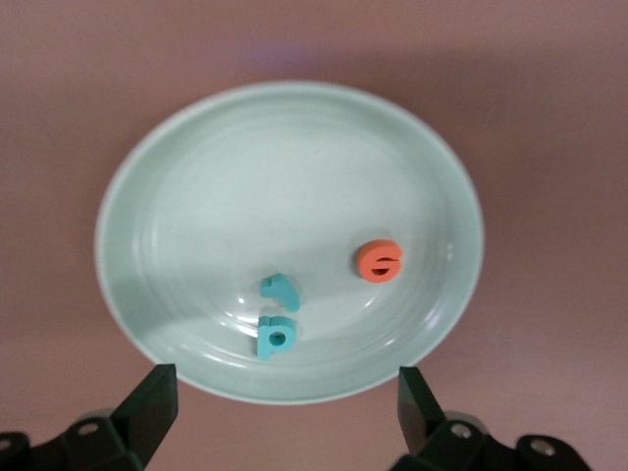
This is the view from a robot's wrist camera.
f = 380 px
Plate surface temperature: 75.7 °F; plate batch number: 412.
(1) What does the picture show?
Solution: A pale green plate holding two blue pieces and one orange piece shaped like letters or numbers sits on a pinkish-brown surface, with two dark gripper fingers at the bottom edge.
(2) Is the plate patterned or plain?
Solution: The plate is plain, with a glossy surface and no printed pattern.
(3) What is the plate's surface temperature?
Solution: The plate's surface temperature is 75.7 °F.
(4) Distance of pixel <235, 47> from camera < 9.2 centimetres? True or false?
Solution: False
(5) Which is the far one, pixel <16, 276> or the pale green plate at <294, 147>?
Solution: Pixel <16, 276>
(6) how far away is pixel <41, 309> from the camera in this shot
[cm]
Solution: 23.1 centimetres
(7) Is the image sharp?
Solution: No, the image looks somewhat soft and blurry.
